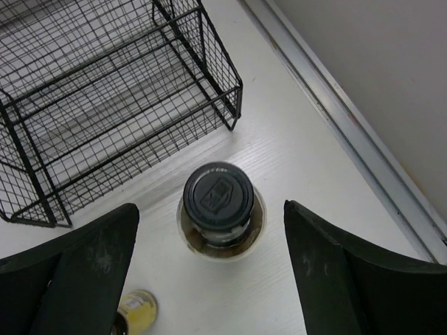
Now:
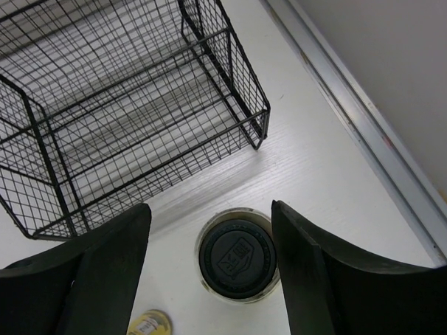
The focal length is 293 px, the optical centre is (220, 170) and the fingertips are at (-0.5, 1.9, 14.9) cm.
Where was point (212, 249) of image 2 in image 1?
[194, 190]
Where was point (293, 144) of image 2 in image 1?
[267, 123]
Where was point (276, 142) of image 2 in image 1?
[249, 122]
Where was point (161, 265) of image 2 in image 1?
[144, 246]
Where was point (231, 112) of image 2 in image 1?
[205, 94]
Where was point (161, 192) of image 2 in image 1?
[140, 174]
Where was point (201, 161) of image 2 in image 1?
[177, 140]
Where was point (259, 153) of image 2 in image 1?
[234, 134]
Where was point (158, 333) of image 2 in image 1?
[145, 309]
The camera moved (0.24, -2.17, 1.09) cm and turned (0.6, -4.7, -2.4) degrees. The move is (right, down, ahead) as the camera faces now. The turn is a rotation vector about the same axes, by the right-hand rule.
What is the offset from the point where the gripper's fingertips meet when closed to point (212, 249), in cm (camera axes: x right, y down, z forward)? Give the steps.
Same point in image 1: (194, 190)
Lens distortion: small
With the camera's turn undone = (194, 190) rotated by (-0.6, 4.7, 2.4) degrees = (217, 192)
Disparity in y = 192 − 249 = -57 px
Pixels from centre = 192 − 170 = 22 px
Depth = (focal length × move down − pixels from centre × move ahead) ÷ disparity = (293 × (-2.17) − 22 × 1.09) ÷ (-57) = (-635.81 − 23.98) ÷ (-57) = -659.79 ÷ (-57) = 11.6 cm
Right of the camera = (x − centre x) × depth ÷ focal length = (212 − 220) × 11.6 ÷ 293 = -0.3 cm
Down from the camera = (y − centre y) × depth ÷ focal length = (249 − 170) × 11.6 ÷ 293 = 3.1 cm
Offset = (right, down, depth) − fingertips = (-0.3, 3.1, 11.6) − (-0.5, 1.9, 14.9) = (0.2, 1.2, -3.3) cm
Between the fingers? maybe
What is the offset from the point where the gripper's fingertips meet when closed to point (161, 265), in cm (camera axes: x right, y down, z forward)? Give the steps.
Same point in image 1: (144, 246)
Lens distortion: small
With the camera's turn undone = (144, 246) rotated by (-0.6, 4.7, 2.4) degrees = (166, 245)
Disparity in y = 245 − 265 = -20 px
Pixels from centre = 245 − 170 = 75 px
Depth = (focal length × move down − pixels from centre × move ahead) ÷ disparity = (293 × (-2.17) − 75 × 1.09) ÷ (-20) = (-635.81 − 81.75) ÷ (-20) = -717.56 ÷ (-20) = 35.9 cm
Right of the camera = (x − centre x) × depth ÷ focal length = (161 − 220) × 35.9 ÷ 293 = -7.2 cm
Down from the camera = (y − centre y) × depth ÷ focal length = (265 − 170) × 35.9 ÷ 293 = 11.6 cm
Offset = (right, down, depth) − fingertips = (-7.2, 11.6, 35.9) − (-0.5, 1.9, 14.9) = (-6.7, 9.7, 21.0) cm
Between the fingers? no
